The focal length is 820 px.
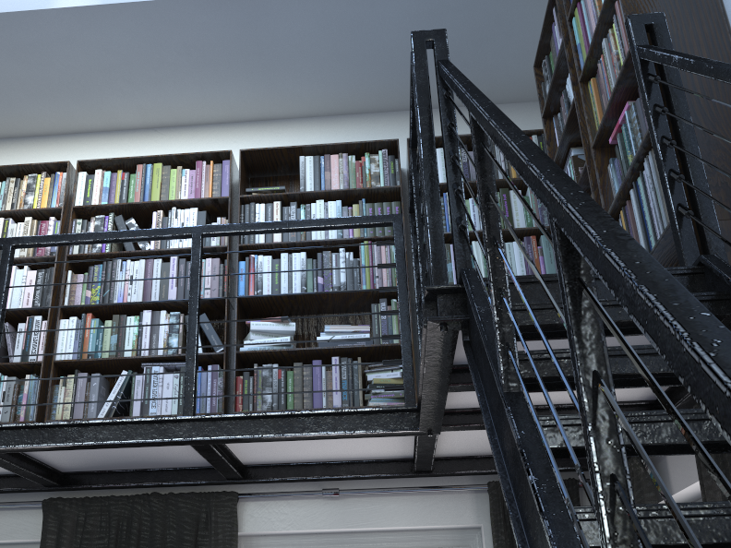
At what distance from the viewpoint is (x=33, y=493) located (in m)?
3.95

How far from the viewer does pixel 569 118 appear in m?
3.24

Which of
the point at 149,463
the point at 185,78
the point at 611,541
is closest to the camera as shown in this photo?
the point at 611,541

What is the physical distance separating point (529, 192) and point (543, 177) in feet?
10.9

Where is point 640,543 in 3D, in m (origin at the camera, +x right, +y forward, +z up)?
(0.25, 0.78, -0.25)

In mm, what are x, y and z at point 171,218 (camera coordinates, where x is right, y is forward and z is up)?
(-1018, 4236, 293)

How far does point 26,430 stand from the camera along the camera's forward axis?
3130mm

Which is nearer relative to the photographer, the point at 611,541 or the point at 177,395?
the point at 611,541

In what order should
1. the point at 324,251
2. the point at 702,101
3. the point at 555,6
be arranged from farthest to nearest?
the point at 324,251
the point at 555,6
the point at 702,101

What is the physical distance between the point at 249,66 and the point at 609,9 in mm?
2181

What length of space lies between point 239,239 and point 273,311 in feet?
1.34

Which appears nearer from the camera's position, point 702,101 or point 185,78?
point 702,101

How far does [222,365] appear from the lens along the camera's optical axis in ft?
13.3

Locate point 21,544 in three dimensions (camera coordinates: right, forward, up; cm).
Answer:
(-170, 397, -134)

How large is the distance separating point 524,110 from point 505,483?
3.59 meters

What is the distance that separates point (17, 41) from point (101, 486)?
2265 mm

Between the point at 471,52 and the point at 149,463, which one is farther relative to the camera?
the point at 471,52

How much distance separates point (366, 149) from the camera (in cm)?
442

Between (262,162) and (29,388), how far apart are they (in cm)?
169

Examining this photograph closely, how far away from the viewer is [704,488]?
8.33ft

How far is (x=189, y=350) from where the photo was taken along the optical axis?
10.6 ft

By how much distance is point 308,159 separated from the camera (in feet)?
14.3

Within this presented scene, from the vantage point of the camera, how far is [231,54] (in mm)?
4232
